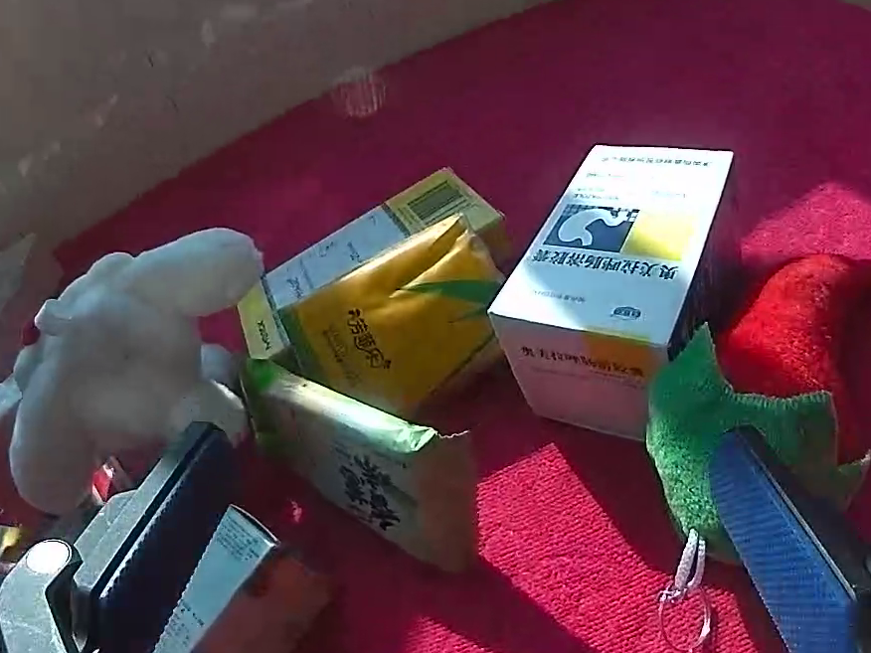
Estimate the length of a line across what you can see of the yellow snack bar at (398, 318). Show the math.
True span ≈ 4.9 cm
Edge pixels: (367, 262), (439, 390)
Span in pixels = √((439 − 367)² + (390 − 262)²) = 147 px
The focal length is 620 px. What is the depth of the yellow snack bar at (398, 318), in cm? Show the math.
Depth = focal length × true span / span in pixels = 620 × 4.9 / 147 = 20.7 cm
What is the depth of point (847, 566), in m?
0.06
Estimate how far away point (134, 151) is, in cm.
44.7
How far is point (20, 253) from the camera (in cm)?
39.7
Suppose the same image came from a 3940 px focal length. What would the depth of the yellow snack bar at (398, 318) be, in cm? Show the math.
Depth = focal length × true span / span in pixels = 3940 × 4.9 / 147 = 131.3 cm
